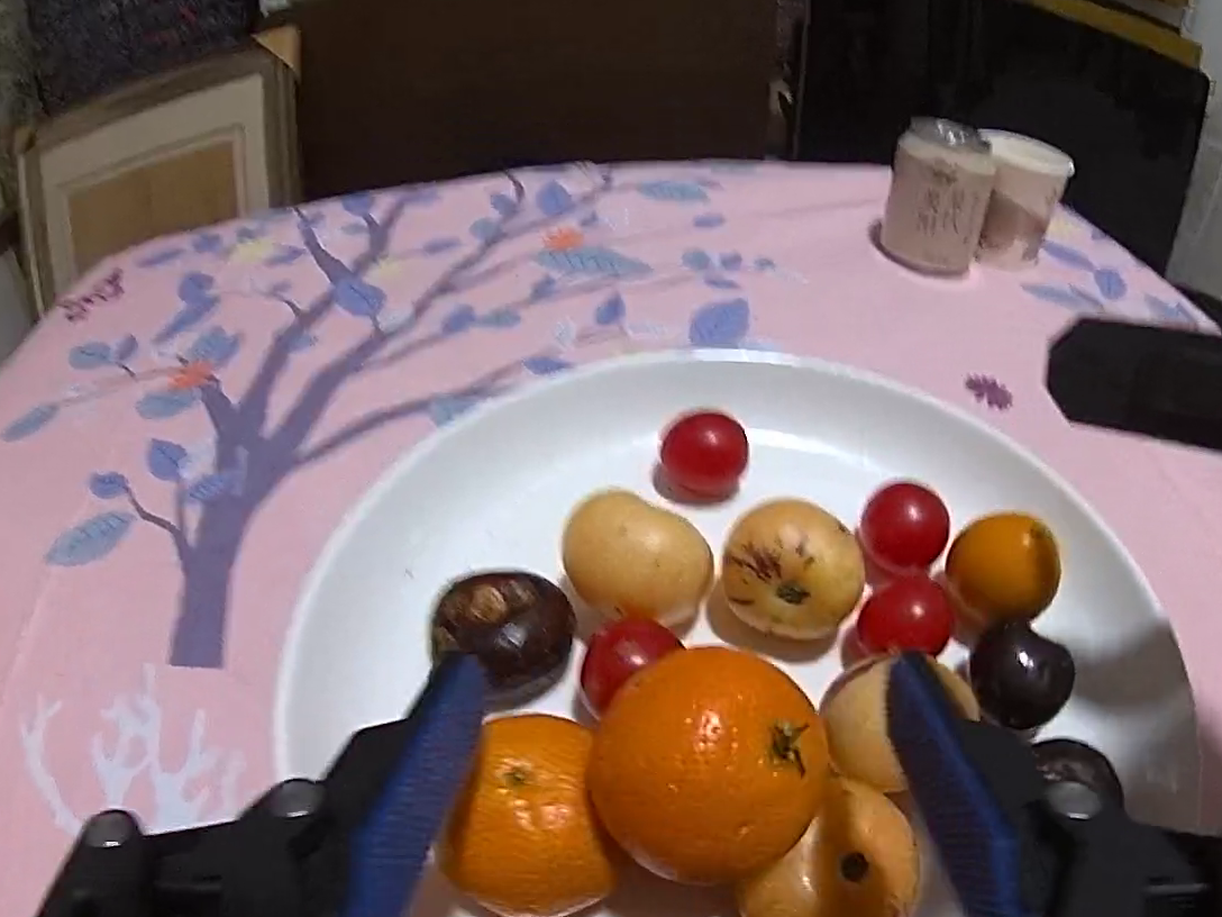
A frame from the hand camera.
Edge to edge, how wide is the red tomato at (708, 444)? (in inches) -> 1.2 inches, roughly.
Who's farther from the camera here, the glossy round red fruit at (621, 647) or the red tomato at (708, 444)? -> the red tomato
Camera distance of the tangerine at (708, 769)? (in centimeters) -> It's roughly 10.9 centimeters from the lens.
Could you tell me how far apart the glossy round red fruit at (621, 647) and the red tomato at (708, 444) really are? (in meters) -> About 0.087 meters, straight-line.
